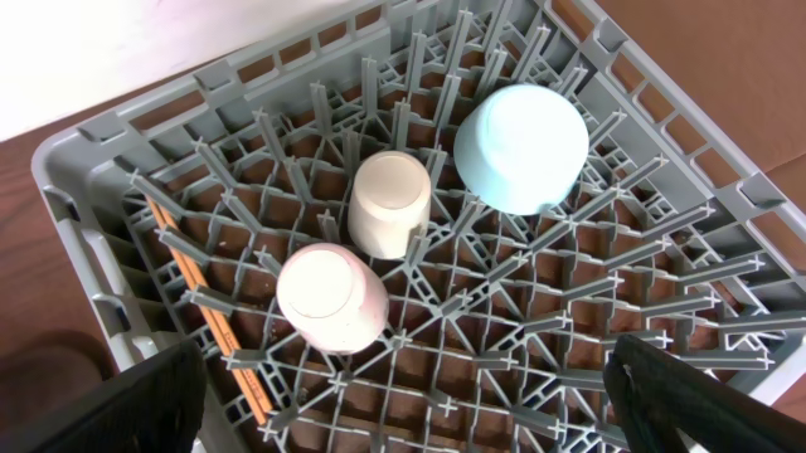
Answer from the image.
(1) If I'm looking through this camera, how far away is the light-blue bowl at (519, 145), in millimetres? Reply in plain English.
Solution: The light-blue bowl at (519, 145) has a depth from the camera of 334 mm.
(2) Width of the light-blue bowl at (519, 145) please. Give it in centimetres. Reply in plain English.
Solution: Measured across, the light-blue bowl at (519, 145) comes to 11.1 cm.
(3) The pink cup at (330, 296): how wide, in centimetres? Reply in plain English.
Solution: The pink cup at (330, 296) has a width of 5.8 cm.
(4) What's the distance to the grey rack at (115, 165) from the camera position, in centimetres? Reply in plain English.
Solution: In this image, the depth of the grey rack at (115, 165) is roughly 35.3 cm.
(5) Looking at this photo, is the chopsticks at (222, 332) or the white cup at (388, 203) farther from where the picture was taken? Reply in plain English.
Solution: Of the chopsticks at (222, 332) and the white cup at (388, 203), the more distant from the viewpoint is the chopsticks.
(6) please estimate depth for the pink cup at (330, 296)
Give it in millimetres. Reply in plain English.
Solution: Seen from the camera, the pink cup at (330, 296) lies at a depth of 251 mm.
